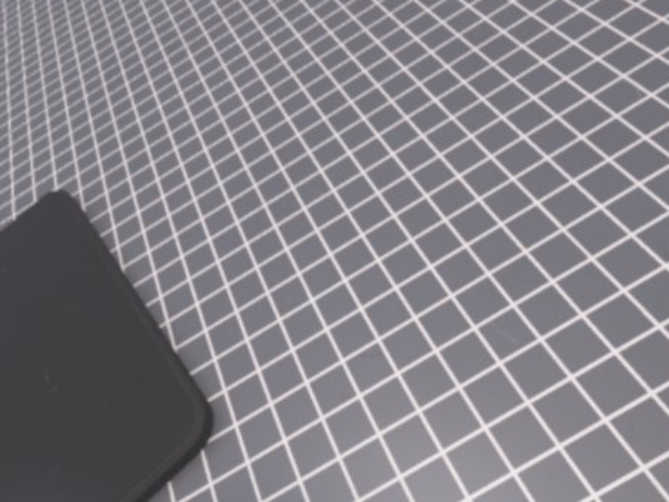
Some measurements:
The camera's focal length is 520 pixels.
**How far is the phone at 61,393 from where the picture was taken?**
172 millimetres

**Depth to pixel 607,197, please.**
149 millimetres

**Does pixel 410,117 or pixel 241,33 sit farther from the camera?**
Pixel 241,33

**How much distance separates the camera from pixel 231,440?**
149 millimetres

